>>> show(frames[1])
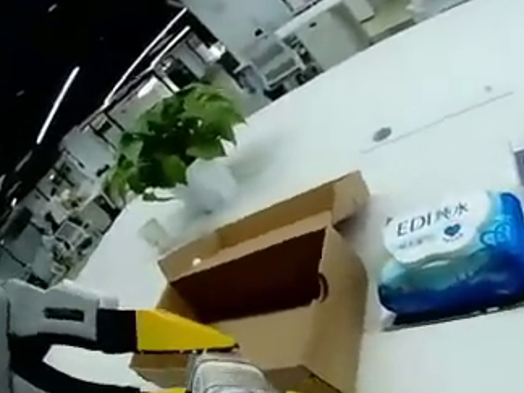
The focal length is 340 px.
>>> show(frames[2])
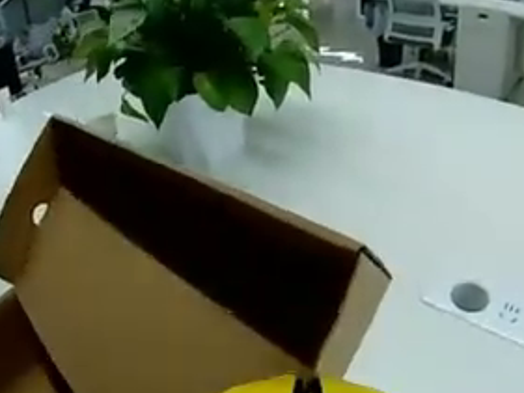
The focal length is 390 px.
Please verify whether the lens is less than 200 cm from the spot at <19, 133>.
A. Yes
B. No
A. Yes

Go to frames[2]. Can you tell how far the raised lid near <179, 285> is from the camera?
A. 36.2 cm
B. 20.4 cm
B. 20.4 cm

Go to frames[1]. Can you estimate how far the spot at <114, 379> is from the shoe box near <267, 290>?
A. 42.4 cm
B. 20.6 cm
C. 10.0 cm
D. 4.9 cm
A. 42.4 cm

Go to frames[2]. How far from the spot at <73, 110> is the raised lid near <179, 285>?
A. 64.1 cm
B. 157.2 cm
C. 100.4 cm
C. 100.4 cm

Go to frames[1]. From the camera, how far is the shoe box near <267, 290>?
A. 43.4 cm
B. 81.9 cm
A. 43.4 cm

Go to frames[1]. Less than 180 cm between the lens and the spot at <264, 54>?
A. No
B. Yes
A. No

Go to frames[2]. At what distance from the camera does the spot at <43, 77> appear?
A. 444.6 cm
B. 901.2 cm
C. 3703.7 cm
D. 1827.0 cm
A. 444.6 cm

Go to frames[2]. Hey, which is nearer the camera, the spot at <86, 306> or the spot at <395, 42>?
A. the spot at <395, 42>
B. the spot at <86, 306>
B. the spot at <86, 306>

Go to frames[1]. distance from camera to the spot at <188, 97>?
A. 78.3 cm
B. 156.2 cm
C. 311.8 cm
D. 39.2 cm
A. 78.3 cm

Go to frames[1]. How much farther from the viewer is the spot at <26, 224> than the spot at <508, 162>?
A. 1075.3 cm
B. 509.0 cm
B. 509.0 cm

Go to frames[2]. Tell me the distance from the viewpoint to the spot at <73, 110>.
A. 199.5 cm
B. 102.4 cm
B. 102.4 cm

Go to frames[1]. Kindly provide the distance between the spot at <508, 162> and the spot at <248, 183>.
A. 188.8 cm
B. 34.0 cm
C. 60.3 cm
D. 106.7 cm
C. 60.3 cm

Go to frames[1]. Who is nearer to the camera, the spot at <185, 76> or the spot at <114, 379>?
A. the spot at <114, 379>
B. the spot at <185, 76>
A. the spot at <114, 379>

